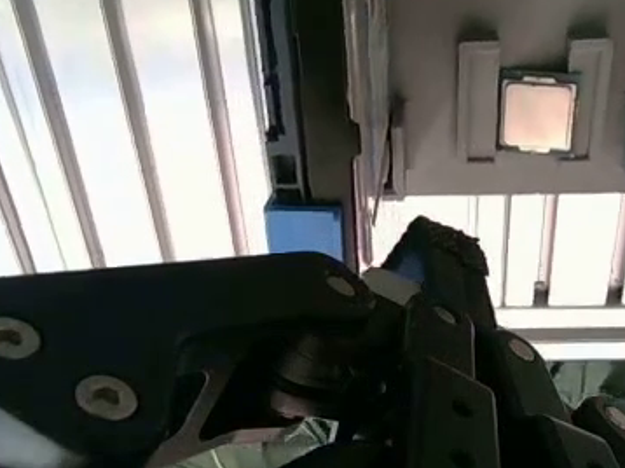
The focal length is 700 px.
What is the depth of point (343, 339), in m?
0.108
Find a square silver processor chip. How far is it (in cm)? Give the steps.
Location: (538, 103)
Endpoints: (536, 153), (539, 77)
Apparent size = √((539 − 536)² + (153 − 77)²) = 76 px
Actual size ≈ 3.3 cm
Distance from the camera = focal length × actual size / apparent size = 700 × 3.3 / 76 = 30.4 cm
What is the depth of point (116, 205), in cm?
35.9
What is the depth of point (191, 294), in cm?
9.3
